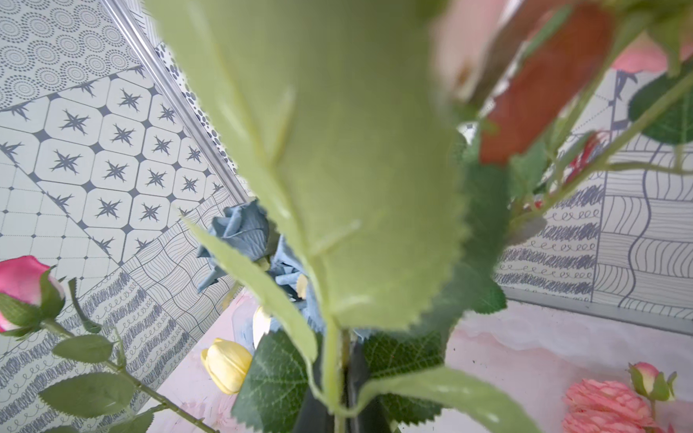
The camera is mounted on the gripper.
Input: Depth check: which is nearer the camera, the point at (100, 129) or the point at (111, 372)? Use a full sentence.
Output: Comparing the point at (100, 129) with the point at (111, 372), the nearer to the camera is the point at (111, 372).
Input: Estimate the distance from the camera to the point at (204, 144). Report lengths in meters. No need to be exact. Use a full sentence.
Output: The camera's distance to the point at (204, 144) comes out to 0.72 m.
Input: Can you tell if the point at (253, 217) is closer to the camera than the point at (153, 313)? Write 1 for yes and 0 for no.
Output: 1
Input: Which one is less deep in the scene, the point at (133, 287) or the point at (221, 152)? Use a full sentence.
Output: Comparing the point at (133, 287) and the point at (221, 152), the smaller distance from the camera belongs to the point at (133, 287).
